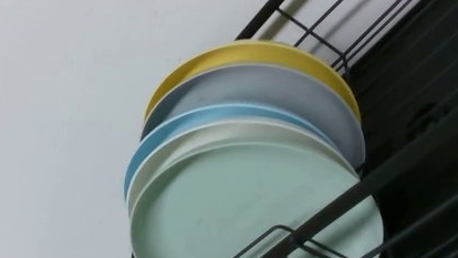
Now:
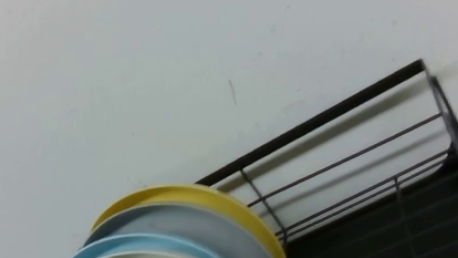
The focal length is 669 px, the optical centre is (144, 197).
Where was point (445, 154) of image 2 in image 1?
out of view
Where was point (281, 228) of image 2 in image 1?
[339, 55]
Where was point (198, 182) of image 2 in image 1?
[237, 37]
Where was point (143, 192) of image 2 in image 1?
[183, 66]
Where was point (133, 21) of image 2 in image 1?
out of view
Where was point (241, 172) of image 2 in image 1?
[279, 11]
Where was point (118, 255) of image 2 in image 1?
[176, 138]
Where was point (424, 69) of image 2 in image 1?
out of view
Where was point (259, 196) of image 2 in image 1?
[305, 30]
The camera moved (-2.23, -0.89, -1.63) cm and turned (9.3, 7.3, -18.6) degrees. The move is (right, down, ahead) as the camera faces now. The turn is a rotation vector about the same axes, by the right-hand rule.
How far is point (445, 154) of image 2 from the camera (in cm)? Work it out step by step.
In image 1: out of view, so can't triangulate
Depth ≈ 63.1 cm
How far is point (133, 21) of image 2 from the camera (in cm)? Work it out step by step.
In image 1: out of view, so can't triangulate
Depth ≈ 63.5 cm
